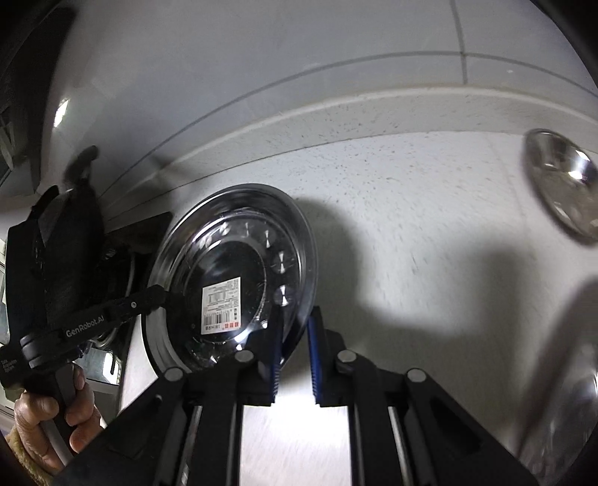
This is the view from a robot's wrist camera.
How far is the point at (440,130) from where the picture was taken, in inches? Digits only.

7.8

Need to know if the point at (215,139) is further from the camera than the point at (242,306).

Yes.

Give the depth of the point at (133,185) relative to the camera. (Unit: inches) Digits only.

16.6

